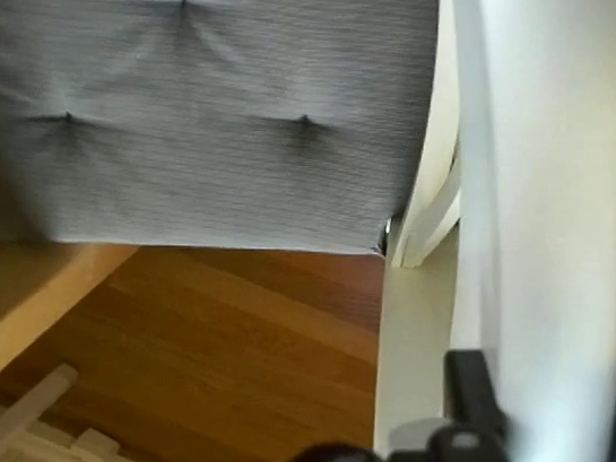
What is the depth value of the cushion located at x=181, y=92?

66.2 centimetres.

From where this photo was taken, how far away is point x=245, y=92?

64.5 centimetres.

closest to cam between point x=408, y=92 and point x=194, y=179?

Point x=408, y=92.

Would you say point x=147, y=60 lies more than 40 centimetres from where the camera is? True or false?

True.

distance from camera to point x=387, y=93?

60.1 centimetres.

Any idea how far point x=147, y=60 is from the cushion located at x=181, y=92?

3.3 centimetres.

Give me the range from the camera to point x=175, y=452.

161.2 centimetres.

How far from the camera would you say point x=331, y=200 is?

66.2 centimetres.

